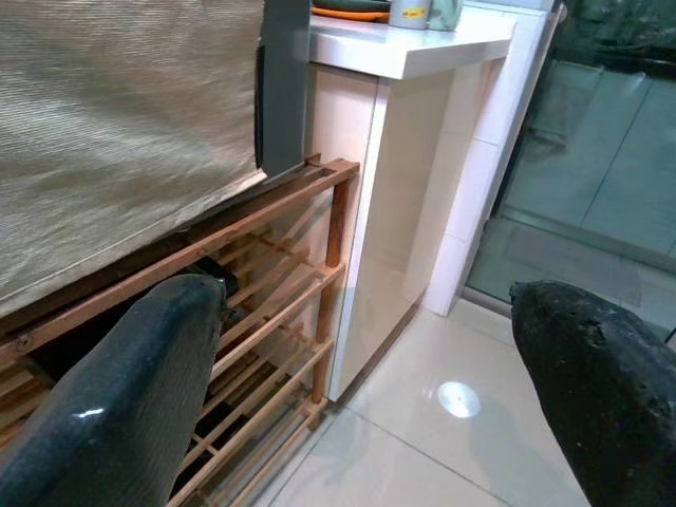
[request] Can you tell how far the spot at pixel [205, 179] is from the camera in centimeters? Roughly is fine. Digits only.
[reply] 38
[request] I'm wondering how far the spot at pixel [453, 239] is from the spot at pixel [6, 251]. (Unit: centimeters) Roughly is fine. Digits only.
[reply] 104
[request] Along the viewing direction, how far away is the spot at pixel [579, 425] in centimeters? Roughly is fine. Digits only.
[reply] 8
